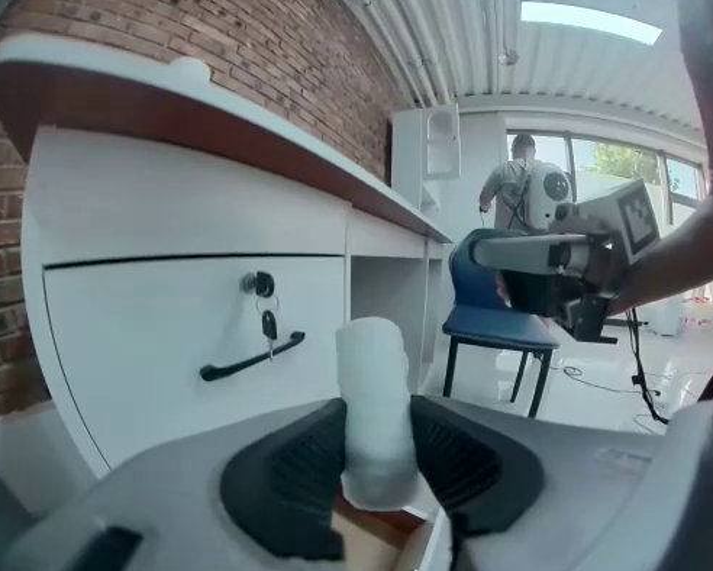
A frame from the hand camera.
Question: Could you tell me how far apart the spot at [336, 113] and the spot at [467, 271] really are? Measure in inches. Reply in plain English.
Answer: Between the spot at [336, 113] and the spot at [467, 271], the distance is 43.8 inches.

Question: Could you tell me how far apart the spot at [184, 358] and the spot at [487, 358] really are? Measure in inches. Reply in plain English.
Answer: Between the spot at [184, 358] and the spot at [487, 358], the distance is 62.6 inches.

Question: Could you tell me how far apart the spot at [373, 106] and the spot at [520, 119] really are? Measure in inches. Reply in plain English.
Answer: Between the spot at [373, 106] and the spot at [520, 119], the distance is 88.4 inches.

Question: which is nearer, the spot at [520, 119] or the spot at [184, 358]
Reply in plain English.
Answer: Comparing the spot at [520, 119] with the spot at [184, 358], the nearer to the camera is the spot at [184, 358].

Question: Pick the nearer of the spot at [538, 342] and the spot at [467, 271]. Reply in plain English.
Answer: Of the spot at [538, 342] and the spot at [467, 271], the shallower in depth is the spot at [538, 342].

